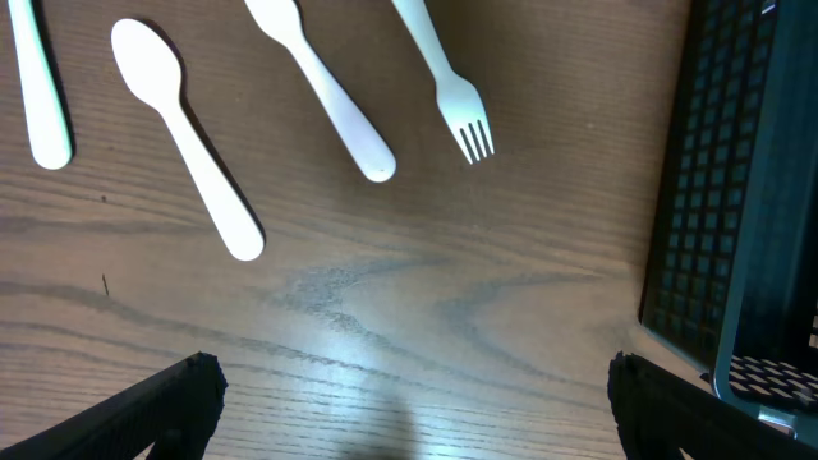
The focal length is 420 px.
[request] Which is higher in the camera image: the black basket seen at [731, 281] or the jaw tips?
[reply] the black basket seen at [731, 281]
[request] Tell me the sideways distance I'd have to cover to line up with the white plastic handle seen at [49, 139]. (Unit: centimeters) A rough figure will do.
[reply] left by 22 centimetres
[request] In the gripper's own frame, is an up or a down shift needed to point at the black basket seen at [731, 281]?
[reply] down
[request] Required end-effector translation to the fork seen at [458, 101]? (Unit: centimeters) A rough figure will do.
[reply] right by 3 centimetres; up by 3 centimetres; forward by 20 centimetres
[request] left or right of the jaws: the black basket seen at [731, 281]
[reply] right
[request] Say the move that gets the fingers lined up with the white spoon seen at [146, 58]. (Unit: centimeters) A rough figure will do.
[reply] left by 17 centimetres; up by 6 centimetres
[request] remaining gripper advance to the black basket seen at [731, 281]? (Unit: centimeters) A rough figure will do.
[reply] 9 centimetres
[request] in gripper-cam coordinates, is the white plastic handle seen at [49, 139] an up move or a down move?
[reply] up
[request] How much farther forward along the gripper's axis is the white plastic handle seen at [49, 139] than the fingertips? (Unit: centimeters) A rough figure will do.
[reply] 18 centimetres
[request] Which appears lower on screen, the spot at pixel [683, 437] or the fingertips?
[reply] the spot at pixel [683, 437]
